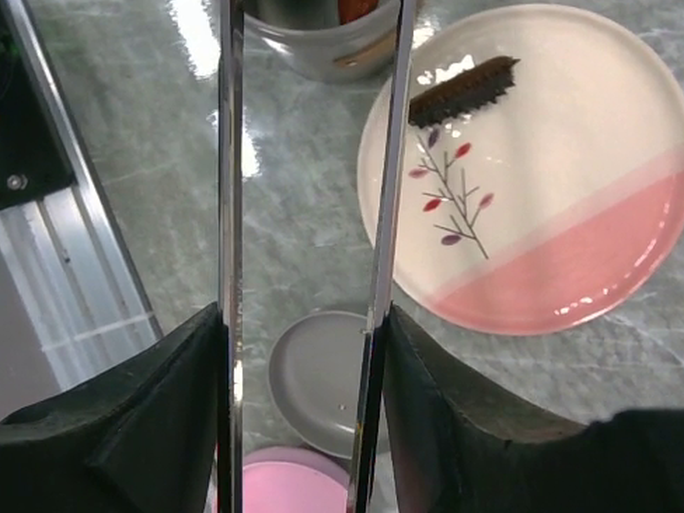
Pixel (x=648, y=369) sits 385 mm from the camera.
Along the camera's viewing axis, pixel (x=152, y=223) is 391 mm out.
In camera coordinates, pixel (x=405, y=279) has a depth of 373 mm.
